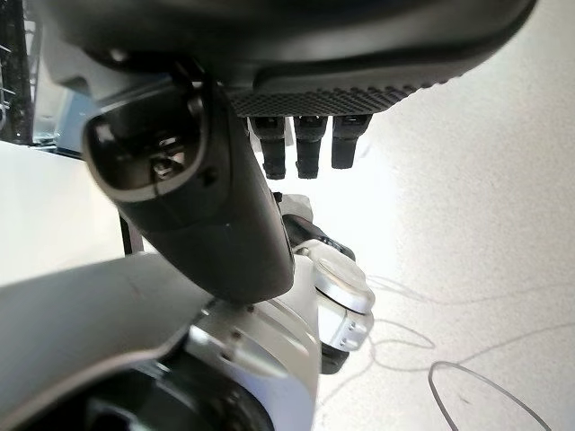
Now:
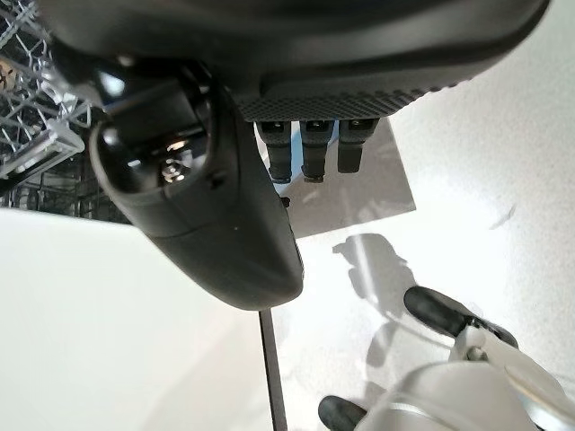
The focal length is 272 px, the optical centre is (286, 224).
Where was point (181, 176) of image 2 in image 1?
moved
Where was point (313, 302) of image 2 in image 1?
hidden
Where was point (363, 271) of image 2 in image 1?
hidden
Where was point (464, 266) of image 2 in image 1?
[327, 200]
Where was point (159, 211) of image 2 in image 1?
on the gripper
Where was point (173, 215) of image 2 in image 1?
on the gripper
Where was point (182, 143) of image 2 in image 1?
moved
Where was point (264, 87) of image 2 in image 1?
on the gripper
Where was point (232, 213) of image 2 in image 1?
on the gripper
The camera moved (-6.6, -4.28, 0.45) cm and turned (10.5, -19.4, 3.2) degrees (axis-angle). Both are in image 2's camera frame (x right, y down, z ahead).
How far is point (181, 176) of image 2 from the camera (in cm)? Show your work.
In image 1: it moved, so can't triangulate
Depth by eye ~ 5.3 cm
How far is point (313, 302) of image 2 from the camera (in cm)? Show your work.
In image 1: hidden, so can't triangulate
Depth by eye ~ 71.5 cm
